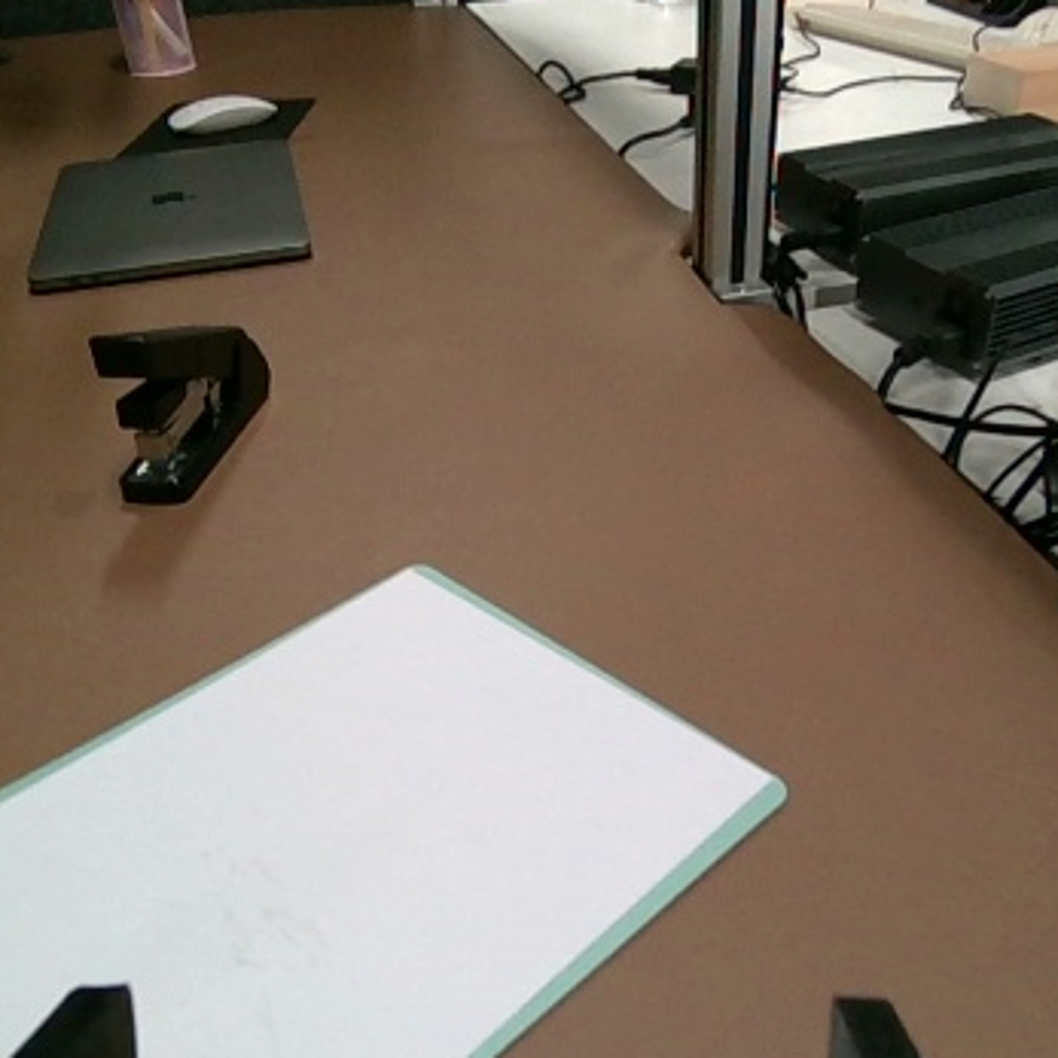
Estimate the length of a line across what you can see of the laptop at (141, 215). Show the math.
Real size ≈ 21.3 cm
Edge pixels: (39, 230), (299, 194)
Size in pixels = √((299 − 39)² + (230 − 194)²) = 262 px
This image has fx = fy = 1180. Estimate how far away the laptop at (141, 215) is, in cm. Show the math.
Distance = focal length × real size ÷ size in pixels = 1180 × 21.3 ÷ 262 = 95.9 cm
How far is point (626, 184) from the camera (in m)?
1.032
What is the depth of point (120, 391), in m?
0.738
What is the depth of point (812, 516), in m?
0.592
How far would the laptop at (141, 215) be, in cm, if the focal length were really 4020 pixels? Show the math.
Distance = focal length × real size ÷ size in pixels = 4020 × 21.3 ÷ 262 = 326.8 cm
